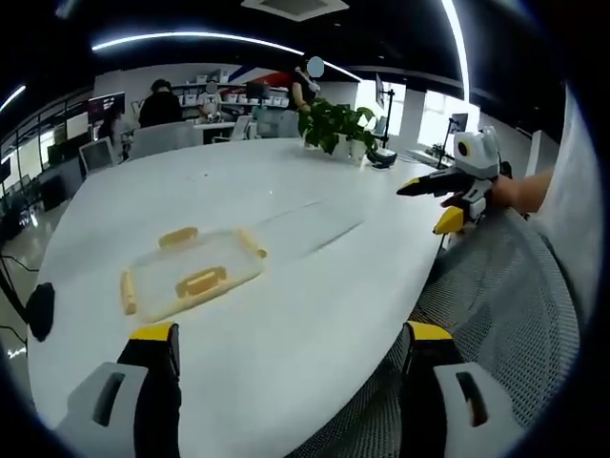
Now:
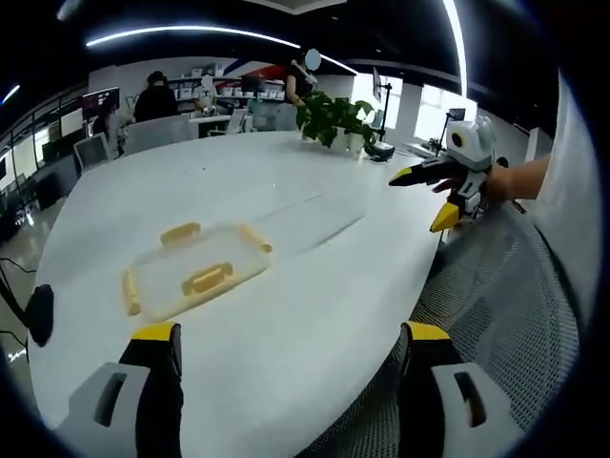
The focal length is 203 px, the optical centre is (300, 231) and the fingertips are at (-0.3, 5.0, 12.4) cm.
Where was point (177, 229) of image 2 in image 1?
[176, 233]
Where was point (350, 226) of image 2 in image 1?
[348, 232]
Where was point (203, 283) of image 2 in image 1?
[197, 286]
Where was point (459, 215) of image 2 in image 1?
[464, 220]
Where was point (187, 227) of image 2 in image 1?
[185, 231]
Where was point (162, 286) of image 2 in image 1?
[158, 288]
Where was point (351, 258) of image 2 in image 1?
[348, 263]
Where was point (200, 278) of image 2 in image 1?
[194, 280]
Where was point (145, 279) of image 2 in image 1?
[142, 280]
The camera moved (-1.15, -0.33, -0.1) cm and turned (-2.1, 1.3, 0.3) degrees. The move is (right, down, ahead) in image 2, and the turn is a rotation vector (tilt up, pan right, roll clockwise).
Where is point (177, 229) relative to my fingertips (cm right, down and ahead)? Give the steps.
In image 1: (176, 233)
Lens distortion: too large to triangulate
Estimated depth ≈ 23.4 cm
Right of the camera ≈ -16.3 cm
Down from the camera ≈ -0.3 cm
Offset = (right, down, depth) - fingertips = (-16.3, -0.3, 23.4) - (-0.3, 5.0, 12.4) = (-16.0, -5.3, 11.0) cm
Between the fingers? no
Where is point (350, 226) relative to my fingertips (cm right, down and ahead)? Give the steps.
In image 1: (348, 232)
Lens distortion: small
With the camera's turn undone = (348, 232) rotated by (2.1, -1.3, -0.3) degrees = (343, 224)
Parallax in x = 343 - 350 = -7 px, too small to triangulate
Estimated depth ≈ 35.9 cm
Right of the camera ≈ 9.0 cm
Down from the camera ≈ -1.0 cm
Offset = (right, down, depth) - fingertips = (9.0, -1.0, 35.9) - (-0.3, 5.0, 12.4) = (9.3, -6.0, 23.5) cm
Between the fingers? no
